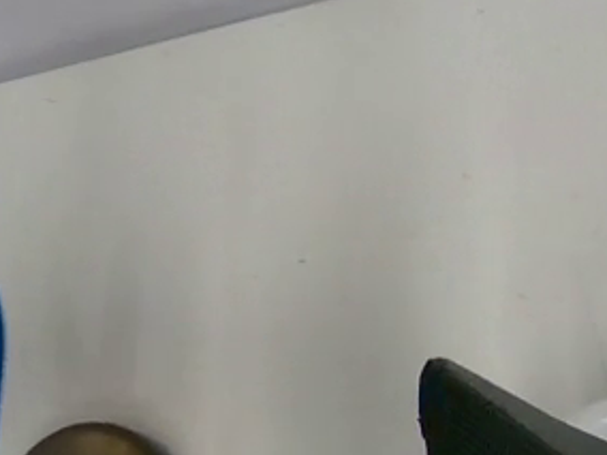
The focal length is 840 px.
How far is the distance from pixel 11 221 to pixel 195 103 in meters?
0.192

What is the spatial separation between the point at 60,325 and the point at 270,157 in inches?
8.35

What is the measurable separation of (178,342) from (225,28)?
0.275 m

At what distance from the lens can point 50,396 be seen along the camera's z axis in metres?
0.622

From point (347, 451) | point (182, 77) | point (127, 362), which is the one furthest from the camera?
point (182, 77)

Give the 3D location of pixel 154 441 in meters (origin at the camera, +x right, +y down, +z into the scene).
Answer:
(-0.106, 0.152, 0.580)

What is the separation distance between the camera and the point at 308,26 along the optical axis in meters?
0.683

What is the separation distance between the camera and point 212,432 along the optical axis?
22.39 inches

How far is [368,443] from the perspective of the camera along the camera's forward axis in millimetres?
533

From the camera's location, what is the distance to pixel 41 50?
2.453 ft

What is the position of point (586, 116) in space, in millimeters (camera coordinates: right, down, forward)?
(181, -71, 578)

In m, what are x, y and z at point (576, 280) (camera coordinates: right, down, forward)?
(0.164, 0.033, 0.535)

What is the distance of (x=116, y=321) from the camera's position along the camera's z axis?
63.0cm

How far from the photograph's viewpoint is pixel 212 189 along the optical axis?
65.1 cm

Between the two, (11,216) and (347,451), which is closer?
(347,451)

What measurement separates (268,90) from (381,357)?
0.239m

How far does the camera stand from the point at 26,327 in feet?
2.154

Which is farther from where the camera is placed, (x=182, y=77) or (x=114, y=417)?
(x=182, y=77)

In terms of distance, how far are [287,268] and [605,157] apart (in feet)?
0.714

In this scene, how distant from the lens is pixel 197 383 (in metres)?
0.588

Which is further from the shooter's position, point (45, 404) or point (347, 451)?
point (45, 404)

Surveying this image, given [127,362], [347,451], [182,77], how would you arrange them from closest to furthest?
[347,451] < [127,362] < [182,77]

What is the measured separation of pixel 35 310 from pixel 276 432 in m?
0.237
